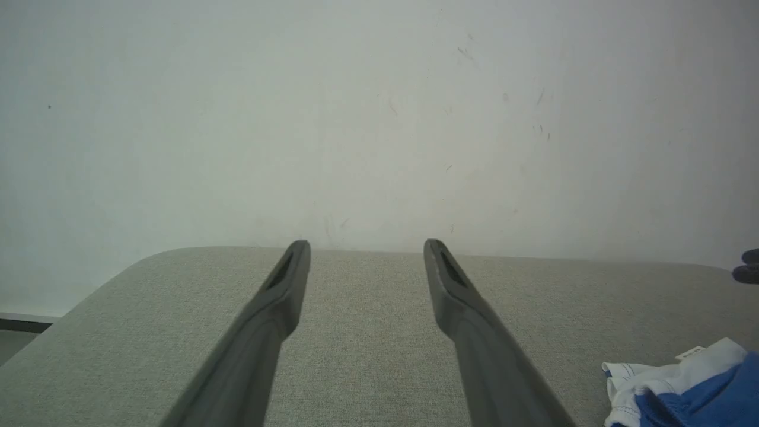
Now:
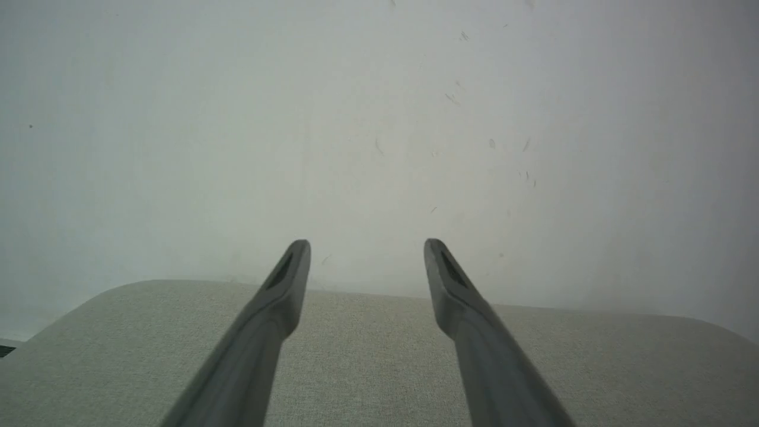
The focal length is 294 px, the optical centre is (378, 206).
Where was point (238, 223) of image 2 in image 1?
[257, 190]
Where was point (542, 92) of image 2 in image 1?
[556, 42]
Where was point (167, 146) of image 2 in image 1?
[183, 116]
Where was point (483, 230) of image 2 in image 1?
[496, 186]
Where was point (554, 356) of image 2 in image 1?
[568, 295]
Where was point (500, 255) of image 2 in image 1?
[513, 210]
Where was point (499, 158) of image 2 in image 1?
[512, 112]
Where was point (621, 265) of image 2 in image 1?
[631, 216]
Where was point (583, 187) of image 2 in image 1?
[596, 139]
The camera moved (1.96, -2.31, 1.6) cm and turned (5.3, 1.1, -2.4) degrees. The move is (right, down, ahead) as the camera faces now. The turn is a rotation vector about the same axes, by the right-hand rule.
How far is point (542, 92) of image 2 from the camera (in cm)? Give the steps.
In image 1: (556, 42)
Lens distortion: small
With the camera's turn undone = (556, 42) rotated by (-5.3, -1.1, 2.4) degrees = (547, 84)
Shift in y = 84 - 92 = -8 px, too small to triangulate
Depth ≈ 49.6 cm
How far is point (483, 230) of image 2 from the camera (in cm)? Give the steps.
In image 1: (496, 186)
Lens distortion: small
With the camera's turn undone = (496, 186) rotated by (-5.3, -1.1, 2.4) degrees = (490, 218)
Shift in y = 218 - 230 = -12 px
Pixels from centre = 218 - 206 = 12 px
Depth = (focal length * move down - pixels from centre * move ahead) / shift = (294 * (-2.31) - 12 * 1.6) / (-12) = (-679.14 - 19.2) / (-12) = -698.34 / (-12) = 58.2 cm
